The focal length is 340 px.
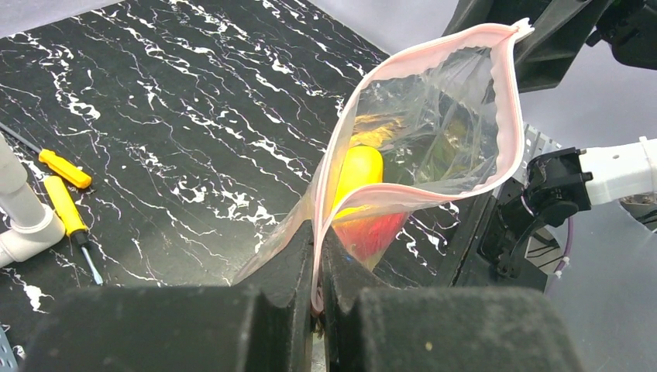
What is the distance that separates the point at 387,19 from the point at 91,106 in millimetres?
609

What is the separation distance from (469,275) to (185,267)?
0.39 meters

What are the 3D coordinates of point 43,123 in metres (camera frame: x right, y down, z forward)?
(-0.362, -0.085, 0.429)

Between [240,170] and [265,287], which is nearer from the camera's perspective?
[265,287]

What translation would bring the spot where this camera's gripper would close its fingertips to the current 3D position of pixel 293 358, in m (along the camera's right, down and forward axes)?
(-0.003, 0.011, -0.092)

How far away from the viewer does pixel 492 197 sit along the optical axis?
0.59m

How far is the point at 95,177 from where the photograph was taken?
16.16 inches

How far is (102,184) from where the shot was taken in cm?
40.8

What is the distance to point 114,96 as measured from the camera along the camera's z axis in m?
0.48

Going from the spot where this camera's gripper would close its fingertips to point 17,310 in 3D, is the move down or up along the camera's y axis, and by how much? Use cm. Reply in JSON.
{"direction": "down", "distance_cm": 9.9}

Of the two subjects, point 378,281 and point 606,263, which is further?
point 606,263

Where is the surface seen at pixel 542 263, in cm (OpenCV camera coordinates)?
(35.5, 12.0, 53.3)

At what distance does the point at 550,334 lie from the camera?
31 millimetres

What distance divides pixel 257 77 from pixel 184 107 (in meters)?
0.14

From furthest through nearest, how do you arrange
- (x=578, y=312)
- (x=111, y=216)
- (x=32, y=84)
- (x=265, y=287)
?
1. (x=578, y=312)
2. (x=32, y=84)
3. (x=111, y=216)
4. (x=265, y=287)

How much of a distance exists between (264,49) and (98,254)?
1.465 feet

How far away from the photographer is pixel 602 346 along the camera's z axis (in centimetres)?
48.1

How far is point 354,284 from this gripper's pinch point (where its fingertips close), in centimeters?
7.1

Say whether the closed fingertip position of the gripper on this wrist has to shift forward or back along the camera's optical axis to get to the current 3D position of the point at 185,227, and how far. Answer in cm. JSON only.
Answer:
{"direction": "forward", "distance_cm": 25.9}

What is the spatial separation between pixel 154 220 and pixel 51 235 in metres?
0.10

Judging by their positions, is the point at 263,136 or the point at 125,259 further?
the point at 263,136

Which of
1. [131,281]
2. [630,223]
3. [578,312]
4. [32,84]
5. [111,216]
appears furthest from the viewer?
[630,223]

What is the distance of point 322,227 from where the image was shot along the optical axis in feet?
0.38

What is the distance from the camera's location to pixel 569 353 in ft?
0.10

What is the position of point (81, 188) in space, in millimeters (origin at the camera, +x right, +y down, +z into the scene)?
(-288, -1, 397)

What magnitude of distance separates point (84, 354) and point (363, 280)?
62 millimetres

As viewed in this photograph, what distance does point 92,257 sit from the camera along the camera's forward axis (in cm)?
36.2
